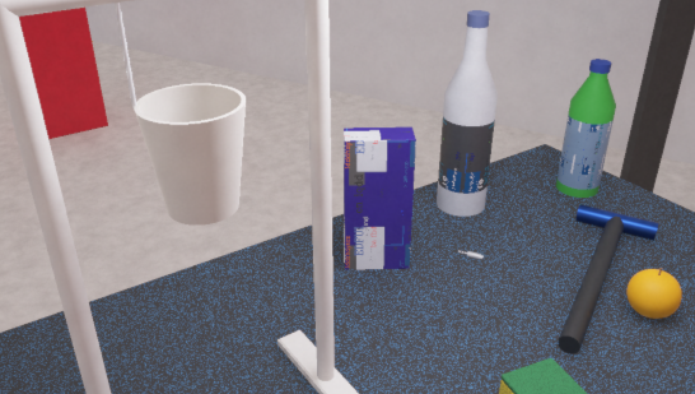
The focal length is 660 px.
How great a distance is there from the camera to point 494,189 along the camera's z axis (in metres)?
1.09

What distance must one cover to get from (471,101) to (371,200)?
21.6cm

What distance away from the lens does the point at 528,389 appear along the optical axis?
66.4 centimetres

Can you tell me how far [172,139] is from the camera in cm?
44.7

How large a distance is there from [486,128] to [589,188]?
0.23 metres

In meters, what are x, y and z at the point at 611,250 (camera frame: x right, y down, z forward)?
(0.358, 0.072, 0.899)

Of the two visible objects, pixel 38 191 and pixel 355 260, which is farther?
pixel 355 260

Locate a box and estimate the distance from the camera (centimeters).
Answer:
(378, 197), 84.3 centimeters

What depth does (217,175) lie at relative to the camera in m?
0.47

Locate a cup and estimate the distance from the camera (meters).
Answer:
[195, 148], 0.452 meters

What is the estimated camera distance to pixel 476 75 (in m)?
0.92

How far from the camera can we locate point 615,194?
3.537 feet

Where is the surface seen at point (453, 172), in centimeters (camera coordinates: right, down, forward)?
(15.9, -3.6, 99.0)

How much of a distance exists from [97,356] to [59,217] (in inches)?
5.17

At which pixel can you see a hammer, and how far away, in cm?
(598,268), 85.8 cm

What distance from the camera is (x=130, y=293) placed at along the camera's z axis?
0.85 metres

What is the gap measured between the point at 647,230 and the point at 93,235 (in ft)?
7.08

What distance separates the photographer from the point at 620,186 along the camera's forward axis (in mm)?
1100
